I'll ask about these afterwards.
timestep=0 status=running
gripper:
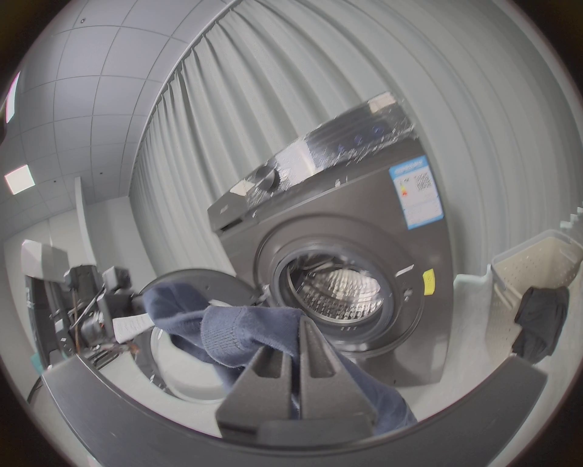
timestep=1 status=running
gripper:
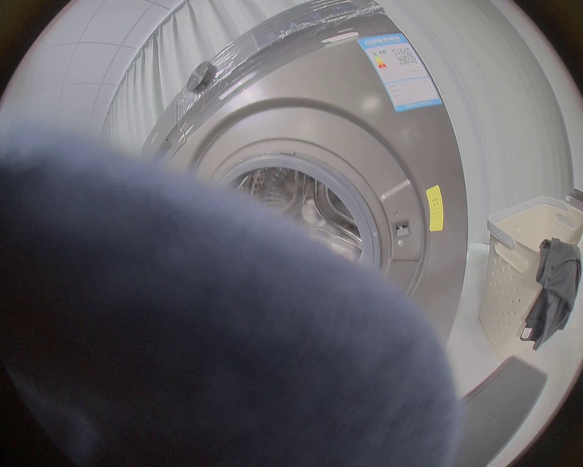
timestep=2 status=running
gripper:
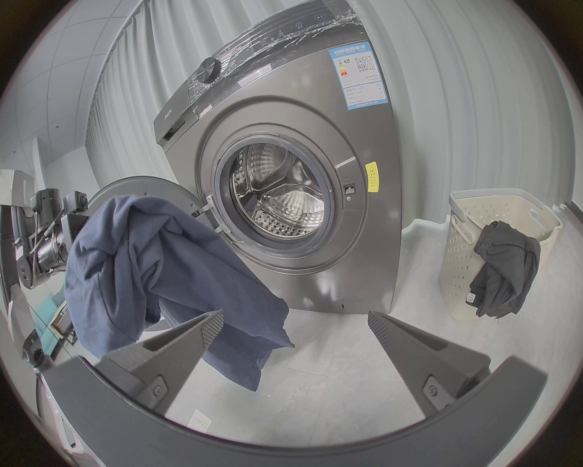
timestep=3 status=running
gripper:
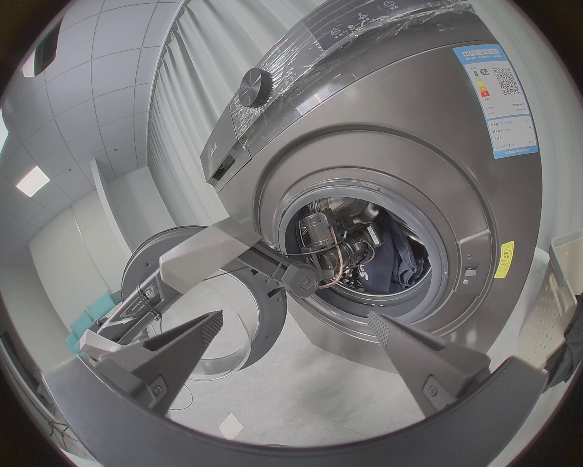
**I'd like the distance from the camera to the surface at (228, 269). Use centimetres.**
34.4

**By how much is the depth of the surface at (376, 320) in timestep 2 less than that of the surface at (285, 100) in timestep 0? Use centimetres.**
68.9

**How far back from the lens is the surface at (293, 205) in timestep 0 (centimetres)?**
32.9

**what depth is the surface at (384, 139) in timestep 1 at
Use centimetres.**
14.9

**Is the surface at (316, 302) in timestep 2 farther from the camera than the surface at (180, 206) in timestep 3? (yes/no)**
no

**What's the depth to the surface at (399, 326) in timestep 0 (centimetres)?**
29.9

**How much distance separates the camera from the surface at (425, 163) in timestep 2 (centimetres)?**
61.4

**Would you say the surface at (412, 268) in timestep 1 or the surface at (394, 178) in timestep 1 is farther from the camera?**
surface at (412, 268) in timestep 1

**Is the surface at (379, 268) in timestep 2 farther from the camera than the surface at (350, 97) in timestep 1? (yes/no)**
yes

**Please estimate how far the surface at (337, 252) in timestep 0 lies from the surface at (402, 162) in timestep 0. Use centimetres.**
20.8

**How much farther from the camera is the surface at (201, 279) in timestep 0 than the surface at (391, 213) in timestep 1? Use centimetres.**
19.7

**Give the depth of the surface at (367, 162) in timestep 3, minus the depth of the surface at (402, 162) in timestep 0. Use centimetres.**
-4.6

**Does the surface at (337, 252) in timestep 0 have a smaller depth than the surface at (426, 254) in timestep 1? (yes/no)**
no

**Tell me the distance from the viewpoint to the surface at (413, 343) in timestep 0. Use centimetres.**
28.5

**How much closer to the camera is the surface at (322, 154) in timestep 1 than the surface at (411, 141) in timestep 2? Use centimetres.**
39.2

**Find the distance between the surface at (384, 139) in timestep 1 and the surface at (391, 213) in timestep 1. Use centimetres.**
9.0

